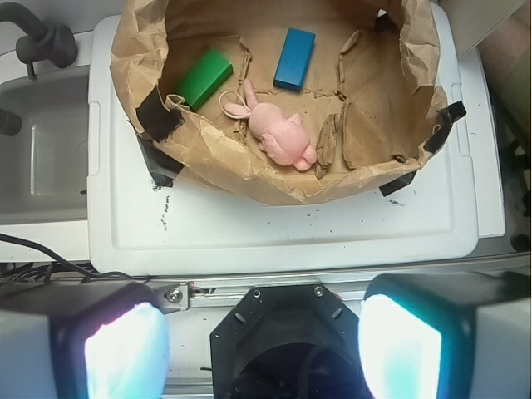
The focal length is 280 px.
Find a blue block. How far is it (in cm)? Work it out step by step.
Location: (295, 59)
Edge pixels: (286, 89), (302, 31)
Size in the image = sqrt((302 - 286)^2 + (89 - 31)^2) = 60 px
Actual size: about 6.5 cm
Depth = focal length * actual size / size in the image = 280 * 6.5 / 60 = 30.3 cm
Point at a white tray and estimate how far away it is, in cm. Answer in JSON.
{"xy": [292, 225], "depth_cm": 28.4}
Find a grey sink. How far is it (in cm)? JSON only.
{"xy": [41, 149], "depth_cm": 30.2}
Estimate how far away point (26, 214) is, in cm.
29.5
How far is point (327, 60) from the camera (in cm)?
29.3
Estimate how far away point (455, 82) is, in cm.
29.0
